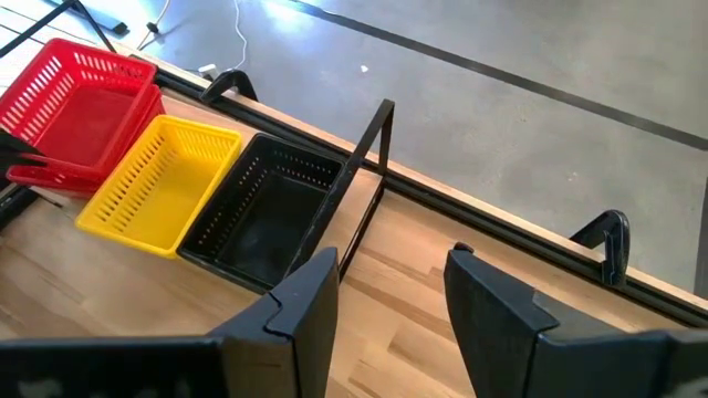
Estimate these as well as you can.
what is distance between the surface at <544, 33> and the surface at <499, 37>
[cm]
26.6
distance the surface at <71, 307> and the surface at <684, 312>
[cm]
71.1
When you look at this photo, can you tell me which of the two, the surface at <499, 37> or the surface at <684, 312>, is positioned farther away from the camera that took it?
surface at <499, 37>
